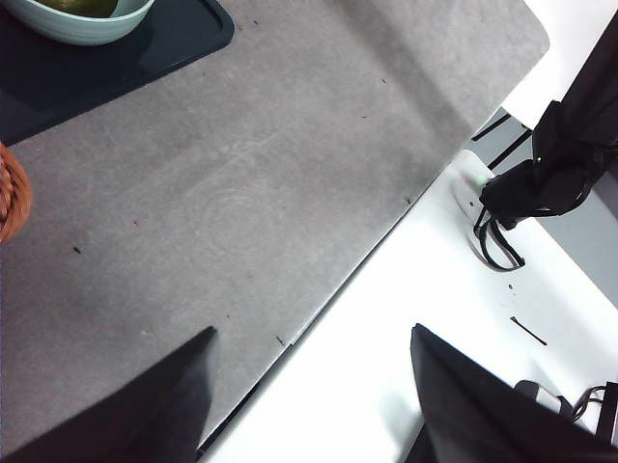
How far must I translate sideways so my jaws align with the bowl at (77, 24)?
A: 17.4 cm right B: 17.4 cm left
B
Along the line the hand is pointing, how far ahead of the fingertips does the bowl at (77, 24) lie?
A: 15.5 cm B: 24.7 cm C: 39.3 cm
B
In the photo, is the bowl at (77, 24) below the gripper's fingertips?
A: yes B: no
B
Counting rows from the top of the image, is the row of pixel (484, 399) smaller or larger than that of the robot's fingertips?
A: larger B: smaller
A
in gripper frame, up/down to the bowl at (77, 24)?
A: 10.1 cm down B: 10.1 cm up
B
